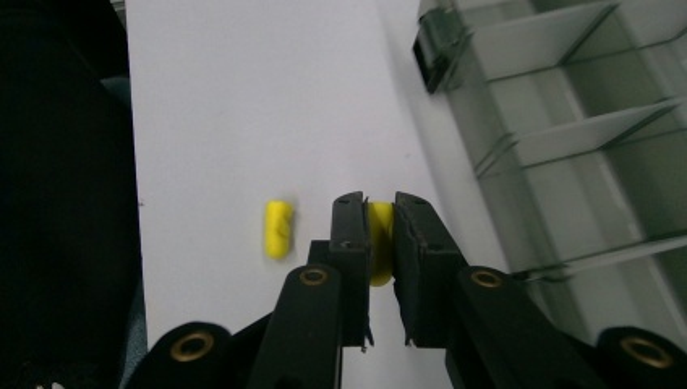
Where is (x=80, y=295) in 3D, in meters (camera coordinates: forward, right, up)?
(0.191, -0.143, -0.055)

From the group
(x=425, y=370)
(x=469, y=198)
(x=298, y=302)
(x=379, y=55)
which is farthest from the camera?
(x=379, y=55)

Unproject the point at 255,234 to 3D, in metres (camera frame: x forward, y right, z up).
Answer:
(0.162, -0.040, -0.018)

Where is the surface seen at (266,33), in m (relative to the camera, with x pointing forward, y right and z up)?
(0.194, -0.042, 0.089)

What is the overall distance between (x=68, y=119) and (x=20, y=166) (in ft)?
0.125

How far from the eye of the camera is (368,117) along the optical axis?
17.8 cm

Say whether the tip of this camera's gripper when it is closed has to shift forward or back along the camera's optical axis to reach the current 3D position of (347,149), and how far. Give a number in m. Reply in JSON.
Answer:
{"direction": "forward", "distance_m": 0.060}

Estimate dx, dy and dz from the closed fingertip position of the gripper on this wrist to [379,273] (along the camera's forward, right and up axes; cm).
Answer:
(-1.5, 0.1, -1.5)

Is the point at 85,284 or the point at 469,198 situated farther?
the point at 85,284

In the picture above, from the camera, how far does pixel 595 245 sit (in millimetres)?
155

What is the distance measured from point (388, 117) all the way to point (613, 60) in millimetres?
98

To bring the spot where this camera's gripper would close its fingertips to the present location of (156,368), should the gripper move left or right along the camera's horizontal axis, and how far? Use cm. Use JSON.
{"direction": "left", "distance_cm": 3.5}

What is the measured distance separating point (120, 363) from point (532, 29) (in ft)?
0.890

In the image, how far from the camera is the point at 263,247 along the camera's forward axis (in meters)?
0.161

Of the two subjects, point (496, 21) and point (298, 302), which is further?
point (496, 21)

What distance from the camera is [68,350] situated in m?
0.182

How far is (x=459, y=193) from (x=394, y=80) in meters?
0.068

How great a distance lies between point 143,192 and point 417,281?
14.9cm

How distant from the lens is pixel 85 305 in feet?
0.626

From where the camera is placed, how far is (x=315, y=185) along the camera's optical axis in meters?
0.168

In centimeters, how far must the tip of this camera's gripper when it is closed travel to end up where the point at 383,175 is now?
5.9

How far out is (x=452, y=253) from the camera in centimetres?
7.1

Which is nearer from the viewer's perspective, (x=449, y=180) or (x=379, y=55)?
(x=449, y=180)

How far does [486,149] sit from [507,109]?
0.144 ft

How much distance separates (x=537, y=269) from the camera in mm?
123

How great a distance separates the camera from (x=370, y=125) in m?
0.176

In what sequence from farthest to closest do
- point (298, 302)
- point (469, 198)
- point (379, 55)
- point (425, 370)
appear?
point (379, 55) > point (469, 198) > point (425, 370) > point (298, 302)
